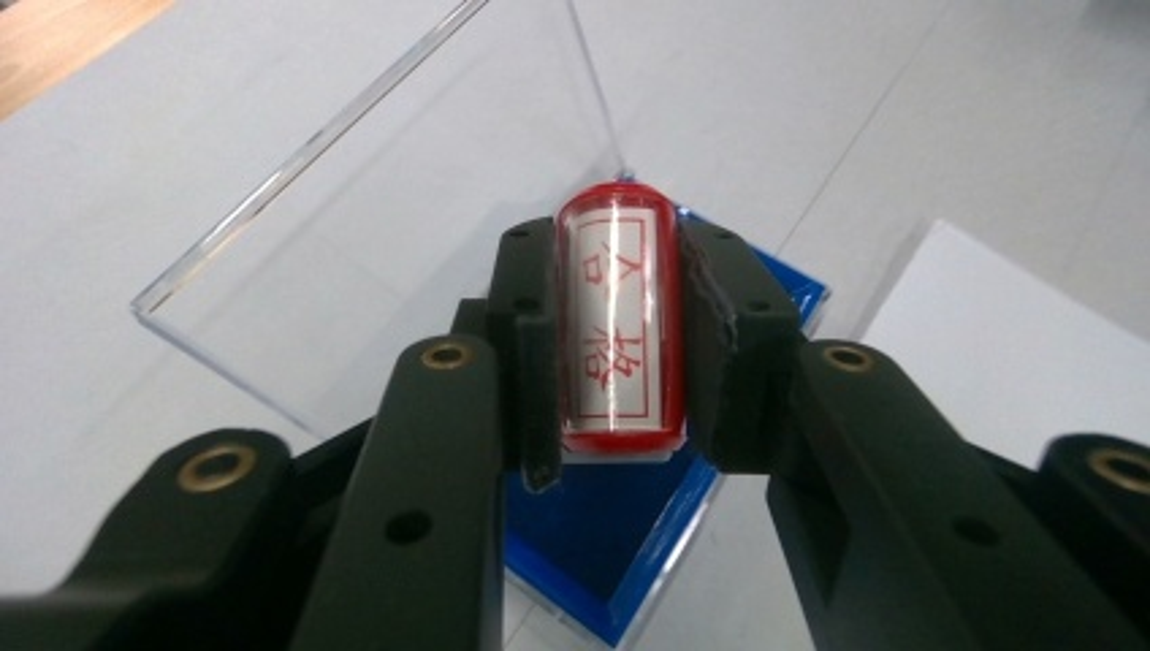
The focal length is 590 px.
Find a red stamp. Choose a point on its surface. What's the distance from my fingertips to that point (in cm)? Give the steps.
Where the fingertips would meet: pixel (601, 300), depth ≈ 10.8 cm
Red stamp: pixel (619, 326), depth ≈ 10.3 cm
Ahead = object depth - fingertip depth = 10.3 - 10.8 = -0.5 cm
Right of the fingertips ≈ 0.3 cm
Down from the fingertips ≈ 0.5 cm
Distance = sqrt(ahead^2 + right^2 + down^2) = sqrt((-0.5)^2 + 0.3^2 + 0.5^2) = 0.8 cm
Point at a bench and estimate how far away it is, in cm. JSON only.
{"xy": [950, 123], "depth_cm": 25.0}
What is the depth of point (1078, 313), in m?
0.21
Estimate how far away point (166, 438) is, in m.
0.19
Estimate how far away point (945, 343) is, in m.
0.20
